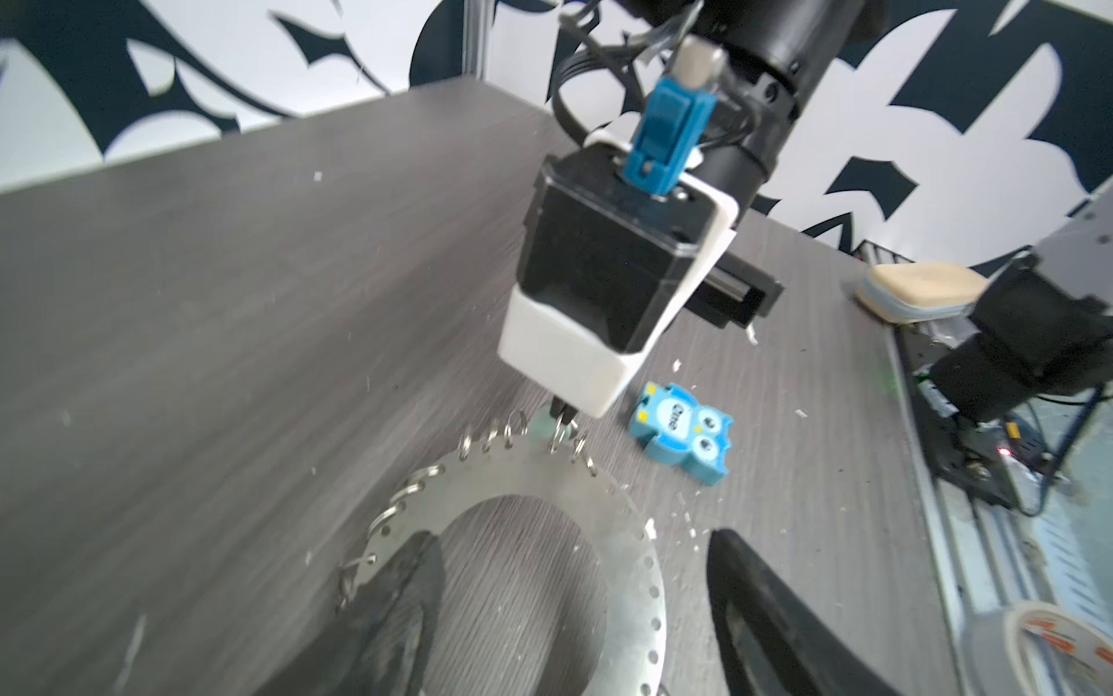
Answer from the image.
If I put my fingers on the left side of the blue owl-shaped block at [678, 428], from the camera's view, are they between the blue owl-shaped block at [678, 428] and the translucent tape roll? No.
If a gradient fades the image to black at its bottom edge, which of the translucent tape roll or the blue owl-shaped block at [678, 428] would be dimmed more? The translucent tape roll.
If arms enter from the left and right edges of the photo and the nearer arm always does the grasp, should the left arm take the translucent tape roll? No.
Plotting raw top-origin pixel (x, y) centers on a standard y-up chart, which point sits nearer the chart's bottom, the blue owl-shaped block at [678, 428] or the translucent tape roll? The blue owl-shaped block.
